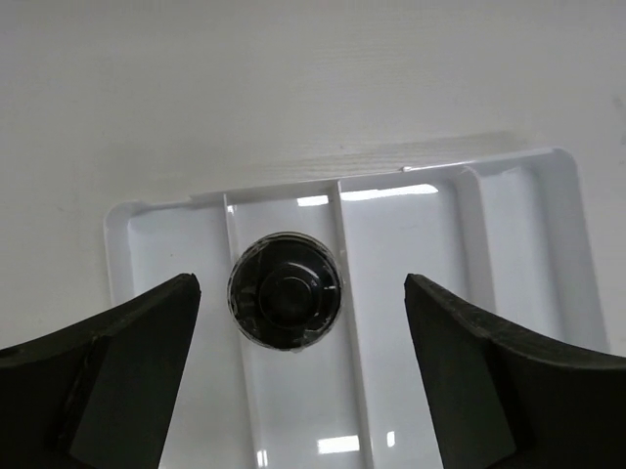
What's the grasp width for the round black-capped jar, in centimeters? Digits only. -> 5.5
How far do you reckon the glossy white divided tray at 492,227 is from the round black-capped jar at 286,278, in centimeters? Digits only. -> 22.6
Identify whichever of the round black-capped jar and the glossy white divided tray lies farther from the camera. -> glossy white divided tray
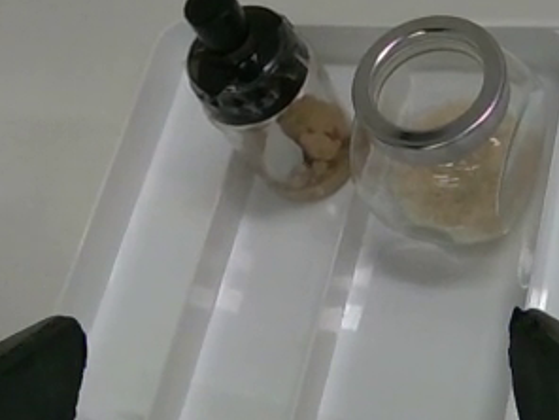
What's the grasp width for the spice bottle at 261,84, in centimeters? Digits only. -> 6.0
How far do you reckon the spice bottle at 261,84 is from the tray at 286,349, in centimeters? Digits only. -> 14.8
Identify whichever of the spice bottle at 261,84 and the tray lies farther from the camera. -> tray
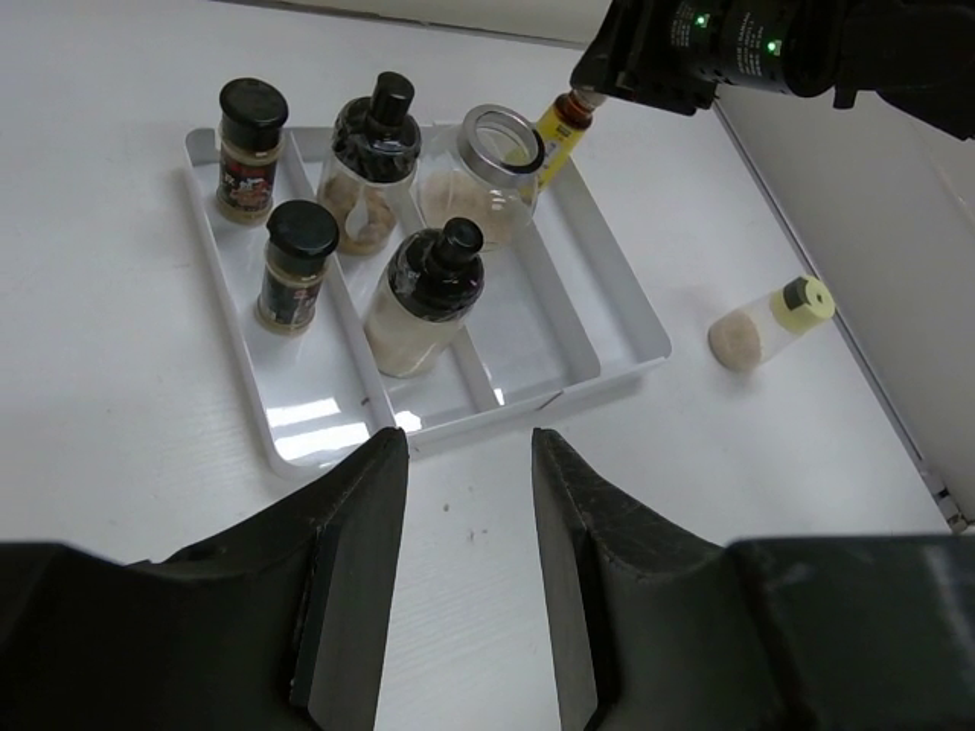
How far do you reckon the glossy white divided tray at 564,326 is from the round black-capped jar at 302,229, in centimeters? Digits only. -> 25.1
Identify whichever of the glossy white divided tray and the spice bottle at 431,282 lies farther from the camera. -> glossy white divided tray
